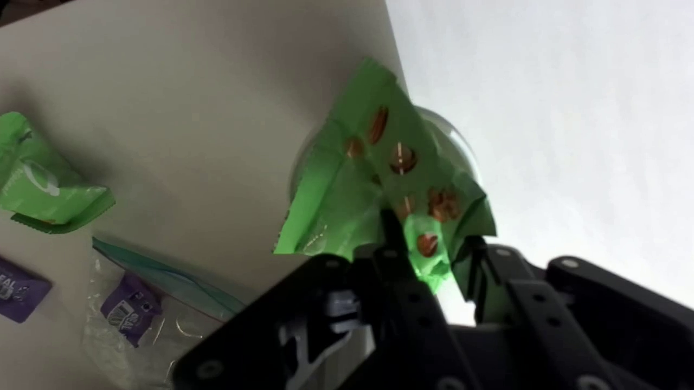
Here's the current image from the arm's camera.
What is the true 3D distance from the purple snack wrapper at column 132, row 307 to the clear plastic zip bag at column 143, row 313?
0.011 m.

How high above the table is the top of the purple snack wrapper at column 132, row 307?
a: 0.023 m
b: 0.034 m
a

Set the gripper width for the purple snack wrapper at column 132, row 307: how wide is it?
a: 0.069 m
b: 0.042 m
b

